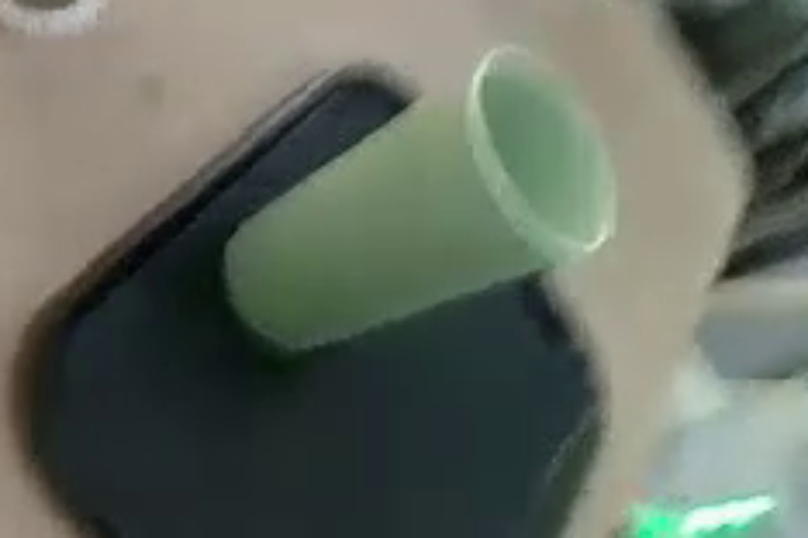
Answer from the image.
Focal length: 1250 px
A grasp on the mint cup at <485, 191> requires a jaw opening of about 7.2 cm.
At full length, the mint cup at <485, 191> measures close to 17.6 cm.
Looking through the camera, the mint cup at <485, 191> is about 45.3 cm away.
